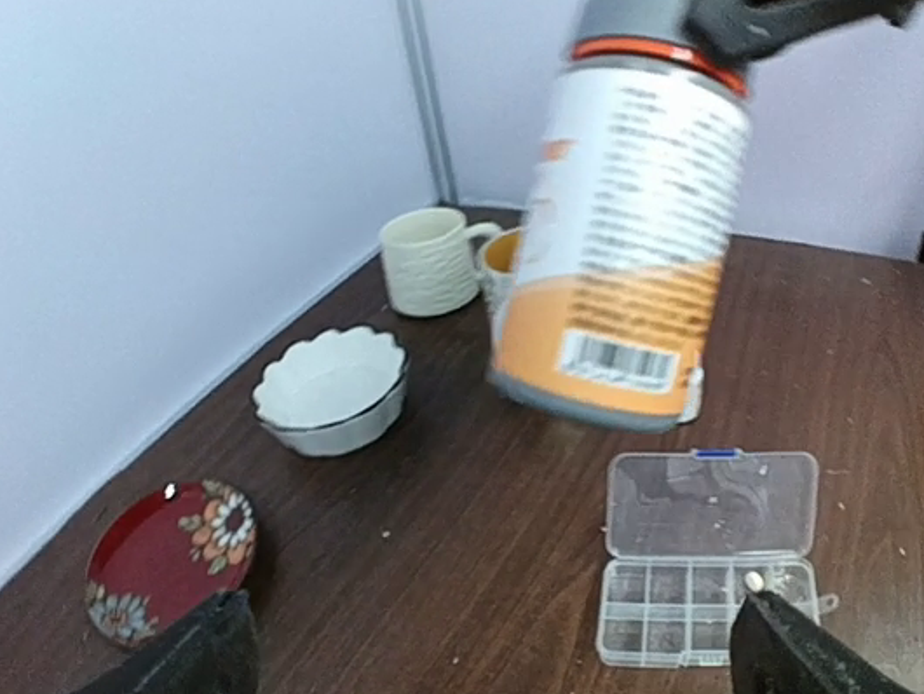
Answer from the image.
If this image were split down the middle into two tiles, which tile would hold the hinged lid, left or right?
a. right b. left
a
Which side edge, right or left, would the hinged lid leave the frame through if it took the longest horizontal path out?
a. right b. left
b
